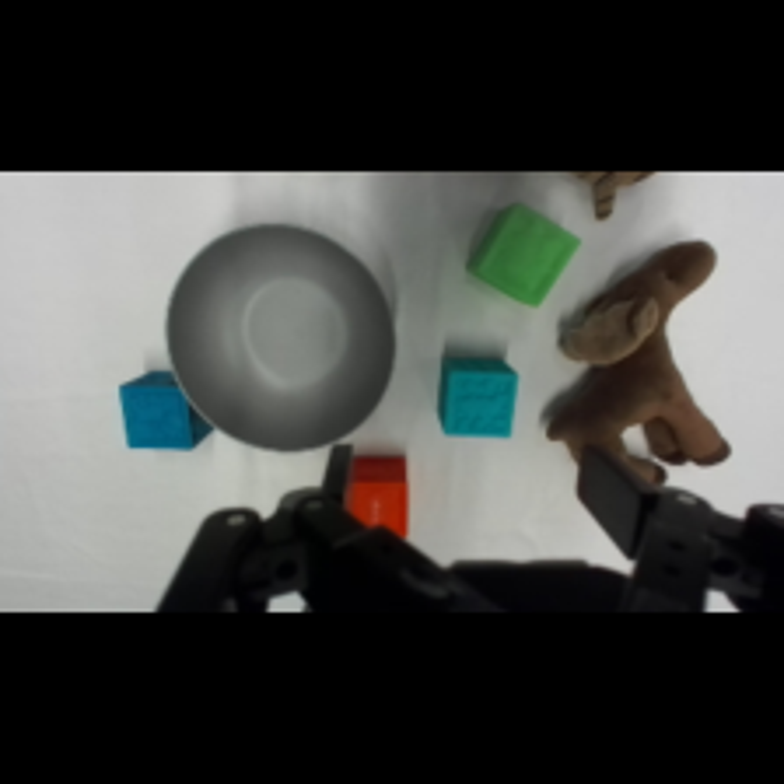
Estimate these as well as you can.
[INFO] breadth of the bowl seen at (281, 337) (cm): 17.4
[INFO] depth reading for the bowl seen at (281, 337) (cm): 38.3
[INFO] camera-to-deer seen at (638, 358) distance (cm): 33.8
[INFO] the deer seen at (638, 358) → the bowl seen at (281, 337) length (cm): 30.1
